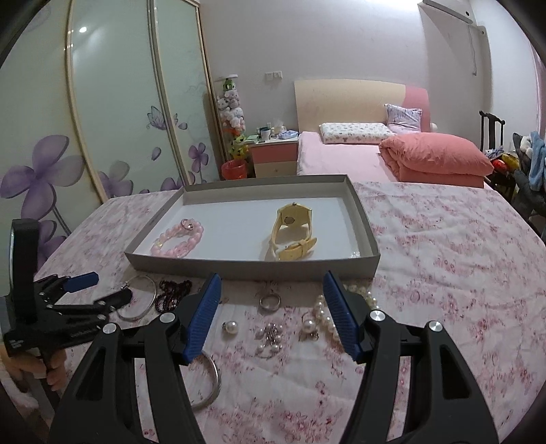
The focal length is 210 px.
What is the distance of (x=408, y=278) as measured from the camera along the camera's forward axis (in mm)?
196

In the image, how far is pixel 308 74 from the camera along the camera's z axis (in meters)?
1.716

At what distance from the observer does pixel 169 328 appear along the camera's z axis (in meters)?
0.067

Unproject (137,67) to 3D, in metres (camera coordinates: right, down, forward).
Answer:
(-0.899, -1.028, 0.895)

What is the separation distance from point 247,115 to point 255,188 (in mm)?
1992

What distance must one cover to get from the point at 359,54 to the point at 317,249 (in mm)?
2257

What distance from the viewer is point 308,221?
0.273 meters

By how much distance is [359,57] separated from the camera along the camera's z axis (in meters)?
1.499

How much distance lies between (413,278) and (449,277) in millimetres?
55

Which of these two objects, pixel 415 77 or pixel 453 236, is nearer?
pixel 453 236

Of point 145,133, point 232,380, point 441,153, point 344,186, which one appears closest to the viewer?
point 232,380

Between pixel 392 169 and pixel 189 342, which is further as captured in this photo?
pixel 392 169

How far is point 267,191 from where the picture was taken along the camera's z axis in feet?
1.257

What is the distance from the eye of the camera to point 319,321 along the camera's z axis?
7.04 inches

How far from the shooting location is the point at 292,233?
0.949 ft

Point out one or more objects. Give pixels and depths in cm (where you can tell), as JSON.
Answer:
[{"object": "pearl strand", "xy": [326, 316]}, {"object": "ring", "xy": [269, 301]}, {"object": "tray", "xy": [252, 270], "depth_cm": 21.4}]

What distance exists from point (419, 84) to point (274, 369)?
2618 mm

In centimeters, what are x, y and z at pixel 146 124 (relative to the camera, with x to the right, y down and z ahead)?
(-84.7, -65.0, 111.9)
